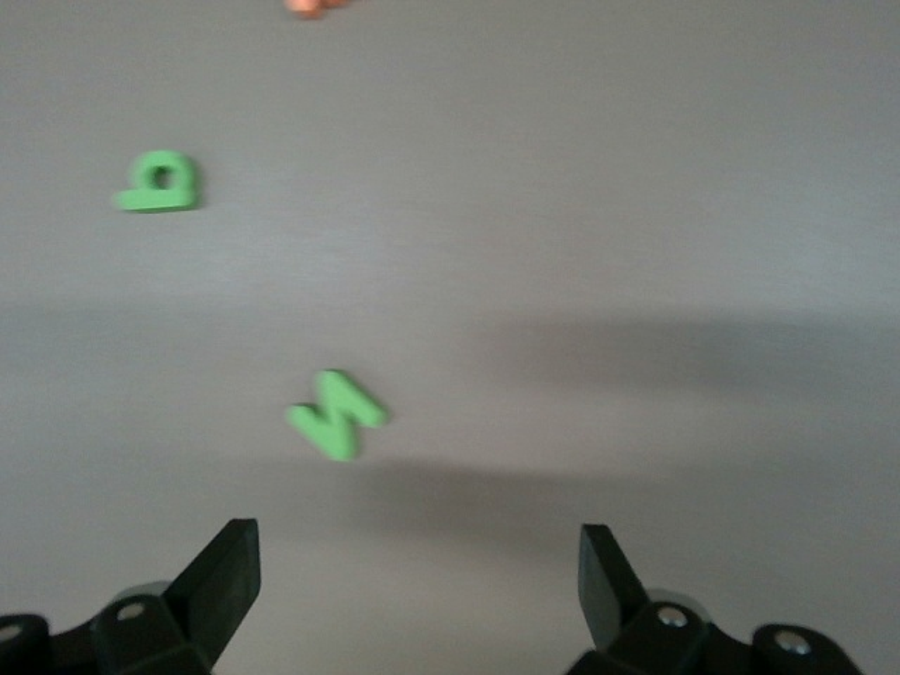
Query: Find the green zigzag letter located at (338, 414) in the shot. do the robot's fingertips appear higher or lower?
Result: lower
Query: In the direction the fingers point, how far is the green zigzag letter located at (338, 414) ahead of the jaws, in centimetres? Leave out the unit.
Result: 7.2
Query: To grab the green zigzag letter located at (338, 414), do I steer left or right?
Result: left
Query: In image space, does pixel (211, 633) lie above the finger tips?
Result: no
